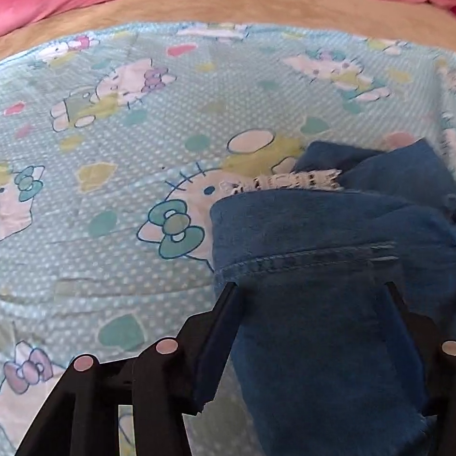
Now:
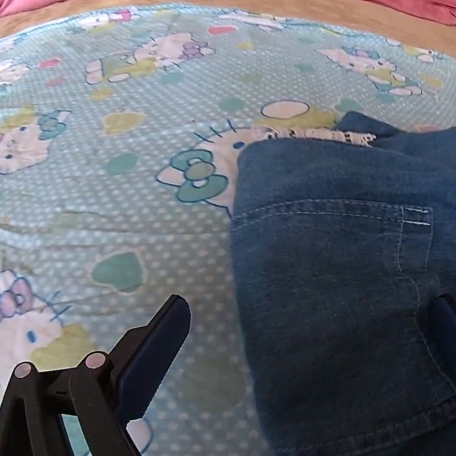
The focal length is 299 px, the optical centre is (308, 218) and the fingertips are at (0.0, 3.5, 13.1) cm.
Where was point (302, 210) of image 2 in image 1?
[274, 268]
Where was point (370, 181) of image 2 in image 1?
[334, 226]
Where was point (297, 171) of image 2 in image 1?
[266, 225]
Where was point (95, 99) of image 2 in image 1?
[65, 149]
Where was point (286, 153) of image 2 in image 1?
[253, 207]
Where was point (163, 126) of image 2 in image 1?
[135, 176]
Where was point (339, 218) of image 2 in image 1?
[310, 269]
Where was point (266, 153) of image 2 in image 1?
[235, 209]
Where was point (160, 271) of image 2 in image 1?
[158, 329]
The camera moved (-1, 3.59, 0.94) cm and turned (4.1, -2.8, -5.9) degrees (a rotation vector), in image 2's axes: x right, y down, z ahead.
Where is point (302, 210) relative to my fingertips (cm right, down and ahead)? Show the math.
Same point in image 1: (274, 268)
Lens distortion: small
Corrected for the turn = (274, 268) rotated by (-4.1, 2.8, 5.9) degrees = (282, 287)
Parallax in y = 287 - 210 = 77 px
Pixels from centre = 287 - 218 = 69 px
Depth = (focal length * move down - pixels from centre * move ahead) / parallax = (299 * 3.59 - 69 * 0.94) / 77 = (1073.41 - 64.86) / 77 = 1008.55 / 77 = 13.1 cm
Right of the camera = (x - centre x) * depth / focal length = (302 - 308) * 13.1 / 299 = -0.3 cm
Down from the camera = (y - centre y) * depth / focal length = (210 - 218) * 13.1 / 299 = -0.4 cm
From the fingertips = (right, down, depth) - fingertips = (-0.3, -0.4, 13.1) - (0.0, 3.5, 13.1) = (-0.3, -3.9, 0.0) cm
Is that point where the fingertips would close? no
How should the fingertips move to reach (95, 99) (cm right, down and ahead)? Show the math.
Same point in image 1: (65, 149)
Lens distortion: too large to triangulate
Depth by eye: about 18.7 cm
Right of the camera: about -17.7 cm
Down from the camera: about -9.9 cm
From the fingertips = (right, down, depth) - fingertips = (-17.7, -9.9, 18.7) - (0.0, 3.5, 13.1) = (-17.7, -13.4, 5.6) cm
Is that point where the fingertips would close? no
